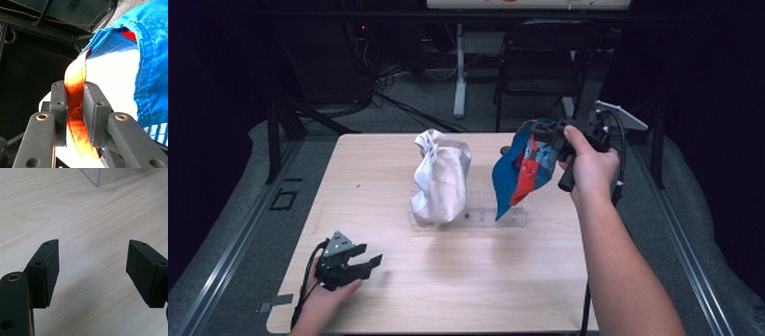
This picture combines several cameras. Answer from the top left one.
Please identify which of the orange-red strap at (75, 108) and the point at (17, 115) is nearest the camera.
the orange-red strap at (75, 108)
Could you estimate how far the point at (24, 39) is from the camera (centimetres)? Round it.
150cm
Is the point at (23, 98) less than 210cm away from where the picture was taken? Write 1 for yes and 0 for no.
1
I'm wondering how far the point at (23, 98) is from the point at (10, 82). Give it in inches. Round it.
7in
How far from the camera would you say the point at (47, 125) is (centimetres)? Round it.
7cm
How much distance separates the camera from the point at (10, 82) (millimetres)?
1269mm
